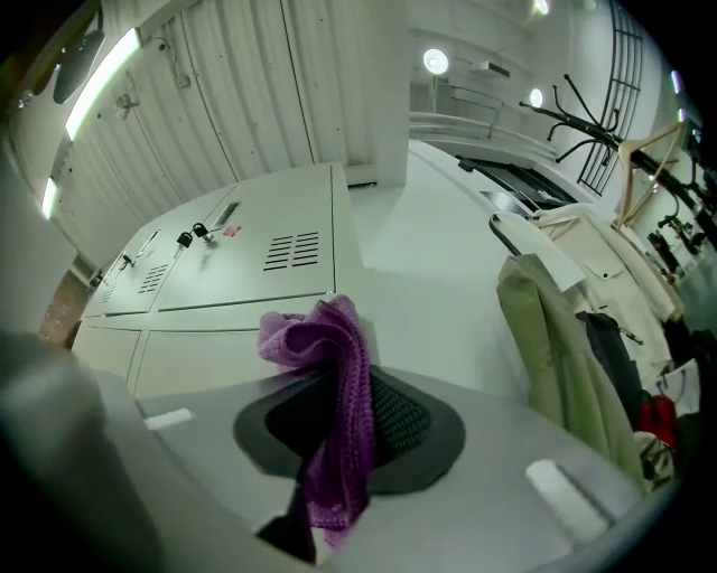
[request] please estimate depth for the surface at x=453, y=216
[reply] approximately 101.1 centimeters
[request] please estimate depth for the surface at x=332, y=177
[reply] approximately 35.4 centimeters
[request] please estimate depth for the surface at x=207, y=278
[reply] approximately 19.0 centimeters
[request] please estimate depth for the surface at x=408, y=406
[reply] approximately 6.0 centimeters
